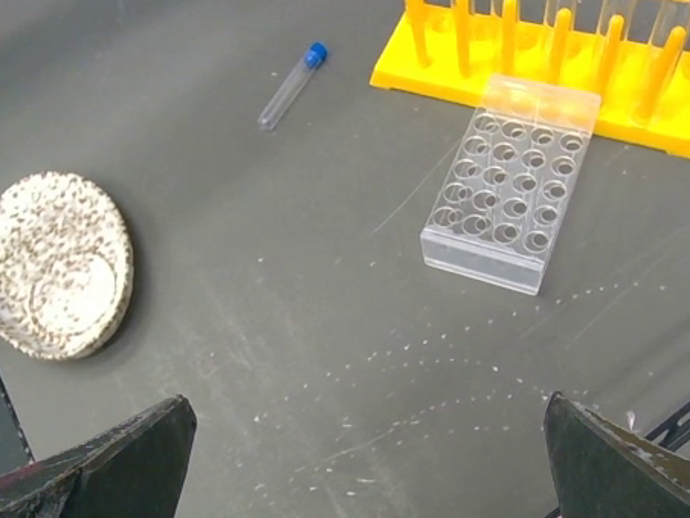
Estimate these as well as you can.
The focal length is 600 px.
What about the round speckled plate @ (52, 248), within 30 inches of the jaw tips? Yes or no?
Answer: Yes
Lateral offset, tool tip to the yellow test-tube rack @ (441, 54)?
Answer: 1.9 inches right
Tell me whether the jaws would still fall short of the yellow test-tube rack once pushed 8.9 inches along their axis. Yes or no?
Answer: Yes
